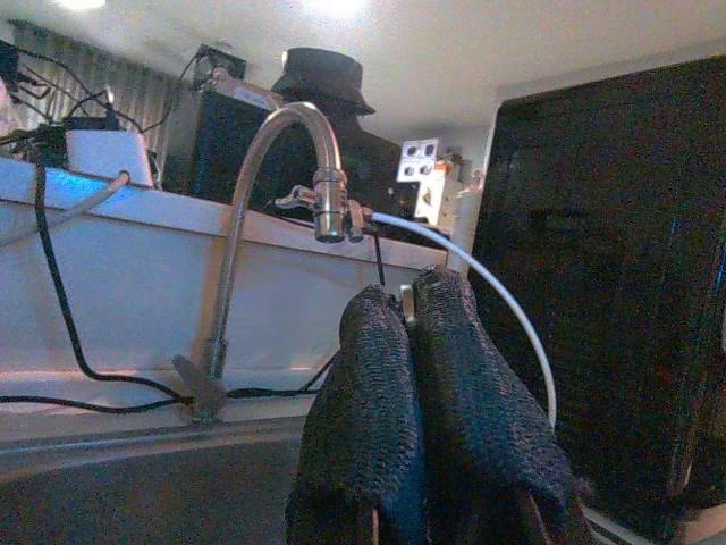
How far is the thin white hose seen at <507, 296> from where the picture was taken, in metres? 0.417 m
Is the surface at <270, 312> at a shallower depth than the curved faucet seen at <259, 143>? nope
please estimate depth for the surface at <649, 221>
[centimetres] 43.7 cm
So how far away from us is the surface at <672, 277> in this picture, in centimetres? 42.0 cm
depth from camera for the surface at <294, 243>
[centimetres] 55.7 cm
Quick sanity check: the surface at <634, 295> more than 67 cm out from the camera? nope
